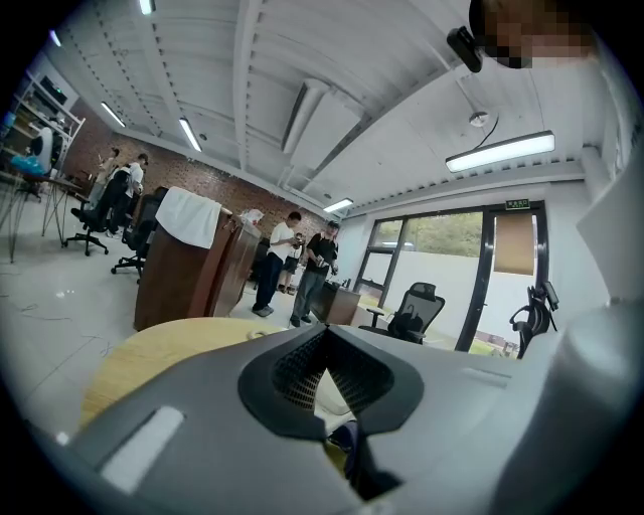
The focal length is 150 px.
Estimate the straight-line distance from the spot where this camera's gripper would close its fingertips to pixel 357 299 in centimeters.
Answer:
232.3

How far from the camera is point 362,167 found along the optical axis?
2497mm

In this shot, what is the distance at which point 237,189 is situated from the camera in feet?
11.69

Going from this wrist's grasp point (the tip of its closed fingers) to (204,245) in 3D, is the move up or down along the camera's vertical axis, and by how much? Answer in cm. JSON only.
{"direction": "up", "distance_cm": 8.4}

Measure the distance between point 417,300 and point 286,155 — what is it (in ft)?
11.07

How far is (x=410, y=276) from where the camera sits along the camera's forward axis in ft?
8.59

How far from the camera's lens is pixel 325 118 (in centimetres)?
142.4

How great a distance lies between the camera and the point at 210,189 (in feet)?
10.61

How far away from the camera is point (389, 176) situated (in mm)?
2449

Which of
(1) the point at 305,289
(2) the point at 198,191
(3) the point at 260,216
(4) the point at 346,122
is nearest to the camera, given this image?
(3) the point at 260,216

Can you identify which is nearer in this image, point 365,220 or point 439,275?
point 439,275

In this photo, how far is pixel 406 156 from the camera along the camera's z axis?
1866mm

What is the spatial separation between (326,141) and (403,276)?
105.23 inches

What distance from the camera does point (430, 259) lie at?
237.6cm

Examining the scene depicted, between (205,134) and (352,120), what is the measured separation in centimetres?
344.9

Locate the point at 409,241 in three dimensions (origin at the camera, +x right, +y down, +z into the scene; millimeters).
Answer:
(1772, -219, 2866)

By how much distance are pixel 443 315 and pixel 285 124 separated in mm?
3926

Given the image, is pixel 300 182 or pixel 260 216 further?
pixel 300 182

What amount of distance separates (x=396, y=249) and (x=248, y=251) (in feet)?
9.05

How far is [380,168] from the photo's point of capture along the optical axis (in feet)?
7.70

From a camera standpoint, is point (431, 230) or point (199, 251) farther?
point (431, 230)

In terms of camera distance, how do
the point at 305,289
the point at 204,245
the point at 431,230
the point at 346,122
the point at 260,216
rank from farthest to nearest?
the point at 431,230, the point at 305,289, the point at 346,122, the point at 260,216, the point at 204,245

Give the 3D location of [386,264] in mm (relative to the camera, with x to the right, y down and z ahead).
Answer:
(1389, 250, 3131)

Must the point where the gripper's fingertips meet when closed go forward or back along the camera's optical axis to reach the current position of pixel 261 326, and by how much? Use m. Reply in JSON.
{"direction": "forward", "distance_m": 0.327}

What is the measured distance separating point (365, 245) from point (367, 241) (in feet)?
0.41

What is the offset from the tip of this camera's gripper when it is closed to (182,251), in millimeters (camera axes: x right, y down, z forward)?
(-705, -56, 485)

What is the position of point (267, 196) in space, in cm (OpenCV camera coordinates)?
(-153.8, -155.0, 391.5)
